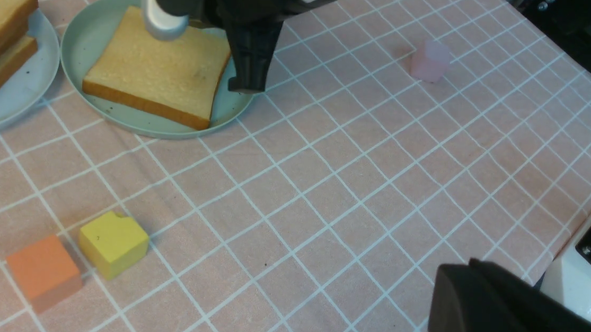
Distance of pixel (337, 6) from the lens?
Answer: ~70.4 cm
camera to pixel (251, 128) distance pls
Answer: ~51.3 cm
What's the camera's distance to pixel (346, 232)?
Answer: ~48.2 cm
